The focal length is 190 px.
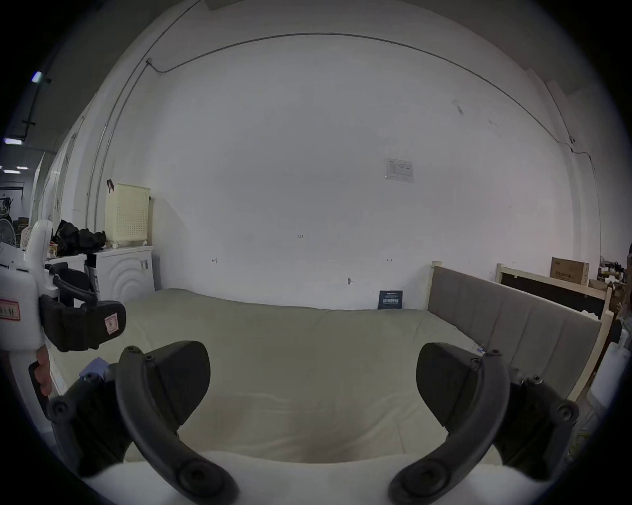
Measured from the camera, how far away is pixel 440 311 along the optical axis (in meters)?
0.940

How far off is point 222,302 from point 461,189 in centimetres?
196.5

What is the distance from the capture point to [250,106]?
1120mm

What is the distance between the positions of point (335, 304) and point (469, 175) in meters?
1.522

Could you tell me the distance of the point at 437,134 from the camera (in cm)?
111.0

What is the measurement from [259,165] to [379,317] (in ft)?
4.139

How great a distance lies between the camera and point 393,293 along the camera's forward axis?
1.220 metres

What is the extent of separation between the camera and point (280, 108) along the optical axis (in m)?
1.123

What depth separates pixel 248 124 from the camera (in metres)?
1.138

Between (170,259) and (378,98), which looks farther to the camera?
(170,259)

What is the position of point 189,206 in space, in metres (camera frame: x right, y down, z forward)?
(-0.978, -0.360, 1.208)

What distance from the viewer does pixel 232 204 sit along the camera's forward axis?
47.21 inches

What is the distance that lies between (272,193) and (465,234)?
1493 millimetres

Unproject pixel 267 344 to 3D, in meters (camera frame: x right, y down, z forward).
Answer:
(-0.206, 0.386, 0.715)

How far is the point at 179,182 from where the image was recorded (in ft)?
3.903

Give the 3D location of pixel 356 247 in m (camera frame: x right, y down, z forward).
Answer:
(0.265, -0.038, 1.206)

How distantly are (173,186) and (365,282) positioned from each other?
1692mm

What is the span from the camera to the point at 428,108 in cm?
108.9

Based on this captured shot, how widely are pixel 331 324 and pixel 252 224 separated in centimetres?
81.1
